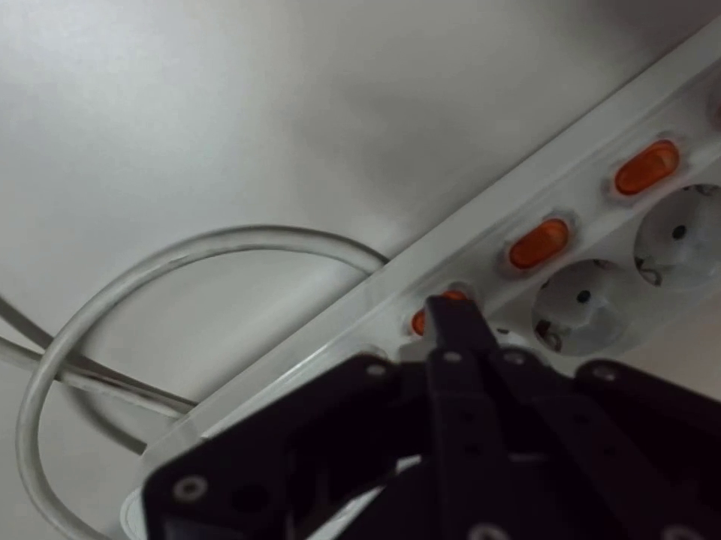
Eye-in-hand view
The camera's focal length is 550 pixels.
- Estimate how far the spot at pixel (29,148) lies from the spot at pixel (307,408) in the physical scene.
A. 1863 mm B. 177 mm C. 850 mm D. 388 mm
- B
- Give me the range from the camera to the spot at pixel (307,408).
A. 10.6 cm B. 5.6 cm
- A
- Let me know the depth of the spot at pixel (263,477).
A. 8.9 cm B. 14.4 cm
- A
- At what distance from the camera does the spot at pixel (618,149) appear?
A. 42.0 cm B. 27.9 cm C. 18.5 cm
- C
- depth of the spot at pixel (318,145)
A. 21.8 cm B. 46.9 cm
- A
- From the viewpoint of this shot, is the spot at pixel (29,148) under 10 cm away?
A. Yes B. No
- B
